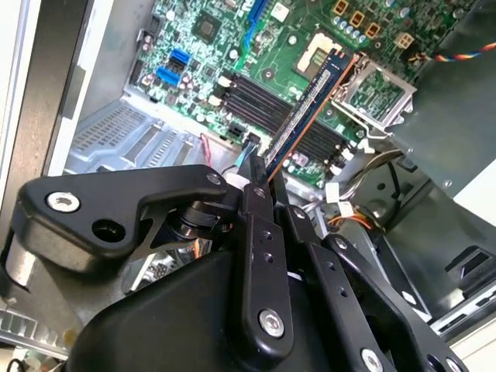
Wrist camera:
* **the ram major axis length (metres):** 0.06
